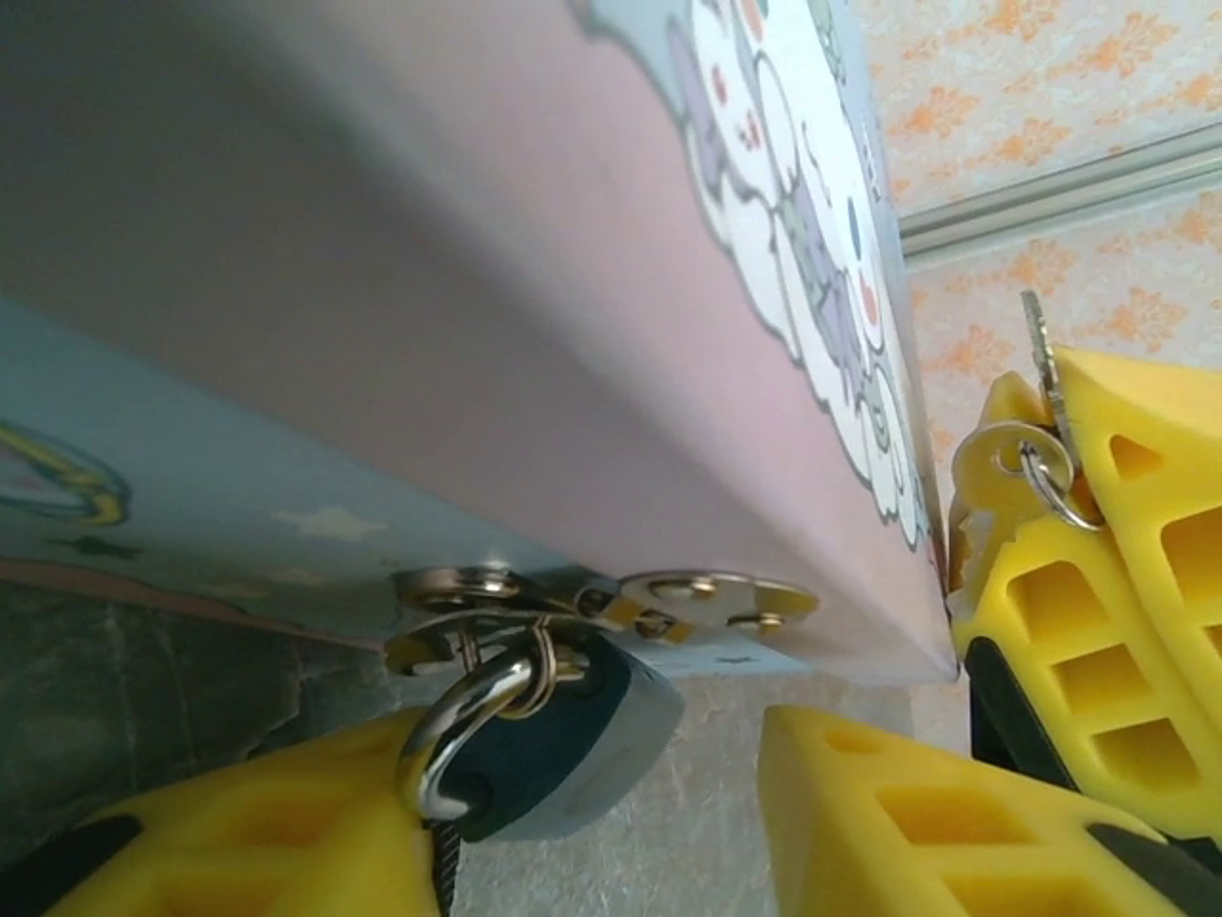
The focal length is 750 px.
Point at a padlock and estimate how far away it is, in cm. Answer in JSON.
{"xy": [510, 778], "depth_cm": 8.5}
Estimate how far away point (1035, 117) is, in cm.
59.2
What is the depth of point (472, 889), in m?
0.12
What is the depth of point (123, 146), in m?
0.03
